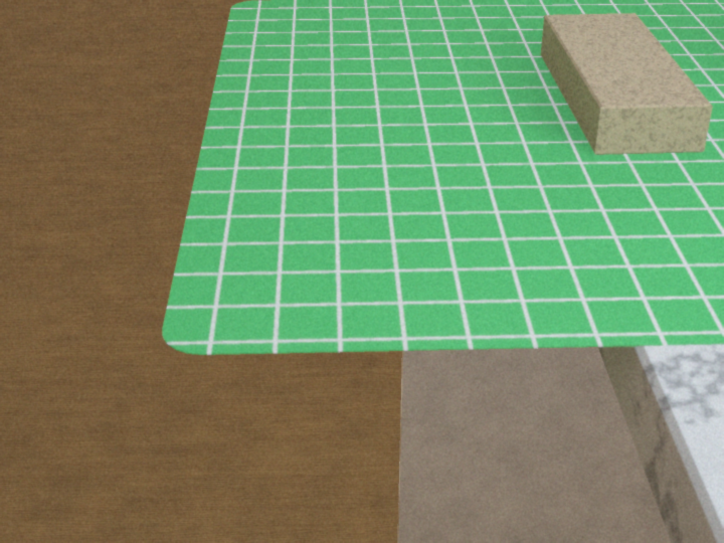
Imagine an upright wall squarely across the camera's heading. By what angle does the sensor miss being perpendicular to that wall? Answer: 58 deg.
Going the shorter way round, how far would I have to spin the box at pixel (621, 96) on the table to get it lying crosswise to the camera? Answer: 87 deg.
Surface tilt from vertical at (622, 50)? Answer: 90 deg.
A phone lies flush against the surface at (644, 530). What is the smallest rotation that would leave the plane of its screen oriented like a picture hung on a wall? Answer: 0 deg.
